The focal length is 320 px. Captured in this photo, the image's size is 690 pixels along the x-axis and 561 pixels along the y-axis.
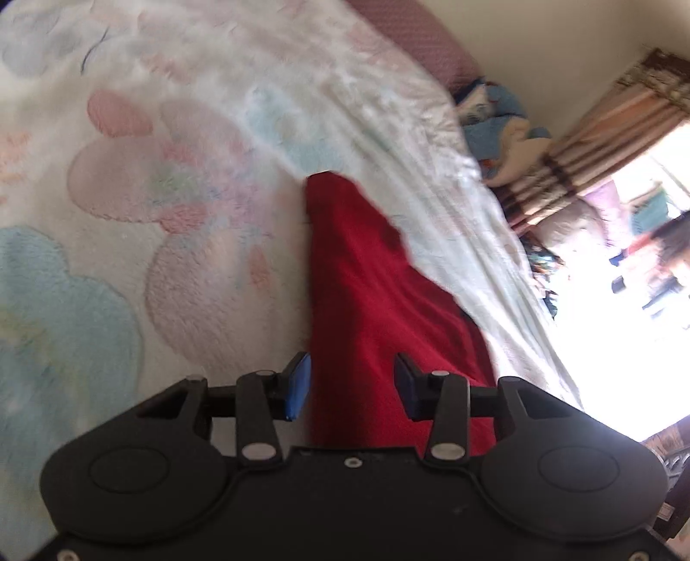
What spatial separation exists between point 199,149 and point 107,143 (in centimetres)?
7.4

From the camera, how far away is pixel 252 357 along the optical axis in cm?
16.9

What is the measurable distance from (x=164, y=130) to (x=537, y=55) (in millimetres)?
2495

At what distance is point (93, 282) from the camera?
0.119 metres

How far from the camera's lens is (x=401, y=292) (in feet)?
0.923

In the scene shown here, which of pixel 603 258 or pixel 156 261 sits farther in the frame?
pixel 603 258

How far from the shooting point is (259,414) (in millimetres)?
74

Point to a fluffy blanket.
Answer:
(181, 181)

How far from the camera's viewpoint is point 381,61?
3.939 feet

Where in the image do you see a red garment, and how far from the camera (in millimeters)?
(371,311), 218 millimeters

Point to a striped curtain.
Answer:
(604, 138)

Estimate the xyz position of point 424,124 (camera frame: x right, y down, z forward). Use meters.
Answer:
(0.306, -0.668, 1.252)

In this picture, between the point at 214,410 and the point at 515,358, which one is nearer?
the point at 214,410

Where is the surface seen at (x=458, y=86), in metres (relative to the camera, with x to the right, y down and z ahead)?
(0.641, -1.187, 1.636)

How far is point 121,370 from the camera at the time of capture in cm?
11.2

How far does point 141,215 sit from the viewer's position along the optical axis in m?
0.152

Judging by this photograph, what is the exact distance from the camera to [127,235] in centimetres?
14.2

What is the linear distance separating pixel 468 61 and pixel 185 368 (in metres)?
2.207

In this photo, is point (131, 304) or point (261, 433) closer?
point (261, 433)

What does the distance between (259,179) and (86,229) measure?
6.02 inches
